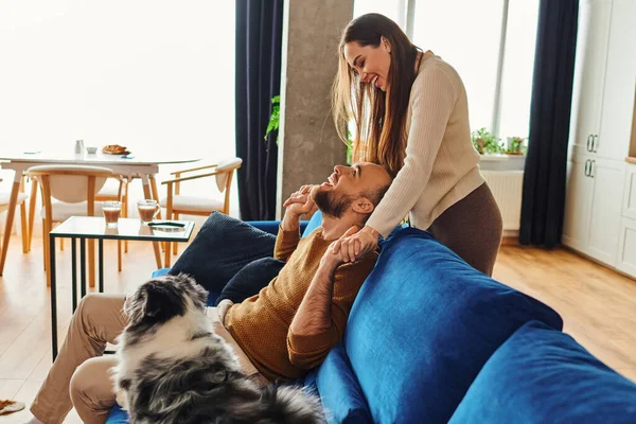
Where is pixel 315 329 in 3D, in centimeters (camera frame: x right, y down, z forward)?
(-1, 33, 193)

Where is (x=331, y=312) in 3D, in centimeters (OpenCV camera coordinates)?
(4, 29, 199)

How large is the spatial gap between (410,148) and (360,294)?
0.45 meters

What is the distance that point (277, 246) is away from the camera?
2799 mm

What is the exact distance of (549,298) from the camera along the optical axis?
4.65 m

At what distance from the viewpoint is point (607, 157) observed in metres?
5.54

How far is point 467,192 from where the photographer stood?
2.16 meters

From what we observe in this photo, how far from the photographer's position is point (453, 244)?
2180mm

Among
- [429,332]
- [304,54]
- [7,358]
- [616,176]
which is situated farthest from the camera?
[616,176]

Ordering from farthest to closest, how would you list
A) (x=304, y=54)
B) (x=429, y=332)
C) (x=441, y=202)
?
(x=304, y=54)
(x=441, y=202)
(x=429, y=332)

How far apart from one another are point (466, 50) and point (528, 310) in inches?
209

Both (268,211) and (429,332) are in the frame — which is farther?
(268,211)

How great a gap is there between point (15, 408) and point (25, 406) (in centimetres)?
5

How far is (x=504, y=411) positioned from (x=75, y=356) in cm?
158

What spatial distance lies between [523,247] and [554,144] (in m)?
0.95

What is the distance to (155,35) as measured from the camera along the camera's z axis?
5.88 m

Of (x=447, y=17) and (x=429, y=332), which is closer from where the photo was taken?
(x=429, y=332)

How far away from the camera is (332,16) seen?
14.0ft

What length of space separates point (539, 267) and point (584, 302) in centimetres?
95

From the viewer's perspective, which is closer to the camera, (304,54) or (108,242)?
(304,54)

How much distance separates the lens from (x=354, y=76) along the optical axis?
2363 millimetres

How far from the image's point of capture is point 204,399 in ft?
4.91

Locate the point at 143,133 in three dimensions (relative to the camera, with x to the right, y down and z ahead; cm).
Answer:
(-150, -68, 598)
